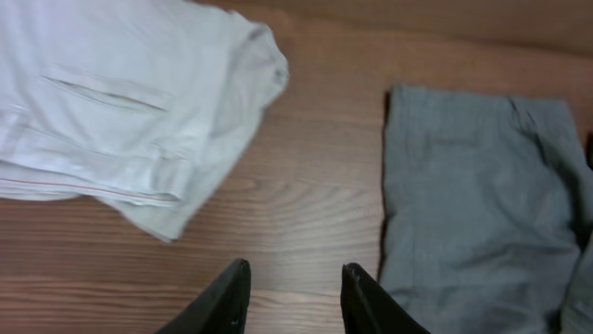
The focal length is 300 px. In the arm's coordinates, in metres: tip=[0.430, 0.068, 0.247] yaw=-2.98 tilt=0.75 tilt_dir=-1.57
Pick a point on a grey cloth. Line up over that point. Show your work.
Grey cloth: at (488, 185)
Going straight down, the gripper lands at: (263, 260)
Offset right in the image: about 0.298 m
Offset up in the image: about 0.097 m
Image right, in the arm's axes = (cos(yaw), sin(yaw)) = (cos(-2.98), sin(-2.98)) = (-0.987, -0.161)
Image up, in the arm's axes = (-sin(yaw), cos(yaw)) = (0.161, -0.987)
Move = offset right * image right + offset up * image up = 0.298 * (-0.987, -0.161) + 0.097 * (0.161, -0.987) = (-0.279, -0.144) m
New position = tip + move = (0.430, 0.068) + (-0.279, -0.144) = (0.151, -0.076) m
Distance to move = sqrt((-0.279)^2 + (-0.144)^2) = 0.314 m
Lined up to begin with (within 0.02 m)? 0.314 >= 0.02, so no
